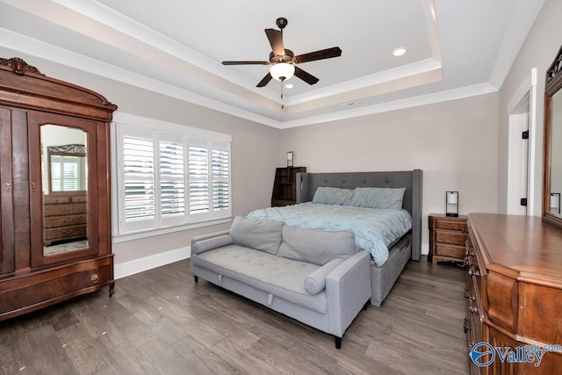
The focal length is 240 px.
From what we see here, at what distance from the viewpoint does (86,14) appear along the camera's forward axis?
2389 mm

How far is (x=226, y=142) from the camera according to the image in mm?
4562

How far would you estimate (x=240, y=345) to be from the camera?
6.20ft

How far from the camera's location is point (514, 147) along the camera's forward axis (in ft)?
9.29

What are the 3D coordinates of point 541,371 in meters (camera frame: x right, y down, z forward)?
(0.79, 0.56, 0.72)

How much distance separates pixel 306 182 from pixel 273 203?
949mm

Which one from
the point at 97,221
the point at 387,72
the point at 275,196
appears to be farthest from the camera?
the point at 275,196

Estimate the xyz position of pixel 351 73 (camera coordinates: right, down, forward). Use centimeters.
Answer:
(115, -186, 388)

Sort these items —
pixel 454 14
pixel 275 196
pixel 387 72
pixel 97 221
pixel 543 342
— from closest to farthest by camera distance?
pixel 543 342 < pixel 454 14 < pixel 97 221 < pixel 387 72 < pixel 275 196

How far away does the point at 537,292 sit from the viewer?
72 centimetres

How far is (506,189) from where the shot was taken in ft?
9.76

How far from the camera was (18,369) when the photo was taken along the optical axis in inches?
65.5

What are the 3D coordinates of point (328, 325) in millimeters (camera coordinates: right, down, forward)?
(372, 1070, 1853)

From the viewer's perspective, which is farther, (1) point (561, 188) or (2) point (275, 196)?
(2) point (275, 196)

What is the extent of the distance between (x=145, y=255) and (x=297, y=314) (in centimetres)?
259

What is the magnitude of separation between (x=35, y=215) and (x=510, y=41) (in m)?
4.97

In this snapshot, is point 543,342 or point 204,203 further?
point 204,203

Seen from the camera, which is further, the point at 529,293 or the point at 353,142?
the point at 353,142

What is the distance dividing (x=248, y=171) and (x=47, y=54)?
10.9 ft

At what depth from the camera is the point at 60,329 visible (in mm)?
2105

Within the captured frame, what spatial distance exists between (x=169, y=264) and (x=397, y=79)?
15.2ft

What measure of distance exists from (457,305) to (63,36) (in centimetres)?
482

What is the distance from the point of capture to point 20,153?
7.13 ft
